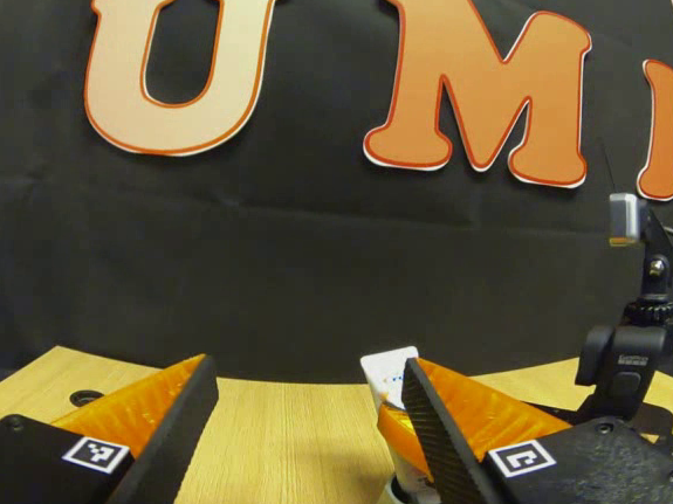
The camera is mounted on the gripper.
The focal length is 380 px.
(1) Now find how far the surface at (357, 313) is from the surface at (300, 207).
1) 93 mm
2) 194 mm
3) 406 mm
Solution: 2)
(2) I'm wondering how far the surface at (622, 285) is from the surface at (38, 38).
1) 577 mm
2) 1219 mm
Solution: 2)
(3) I want to know how far the surface at (25, 319) is from the surface at (393, 324).
1) 966 mm
2) 638 mm
3) 1460 mm
4) 422 mm
Solution: 2)
(4) What's the depth to the surface at (622, 285)?
1) 1876 mm
2) 3321 mm
3) 1059 mm
4) 598 mm
Solution: 4)
(5) please estimate depth for the surface at (393, 324)
1) 272 mm
2) 552 mm
3) 1122 mm
Solution: 2)
(6) Let me know the depth of the surface at (357, 313).
1) 266 mm
2) 542 mm
Solution: 2)
(7) How much greater is the camera distance to the surface at (25, 319) than to the surface at (38, 38)?
1) 76 mm
2) 111 mm
Solution: 2)
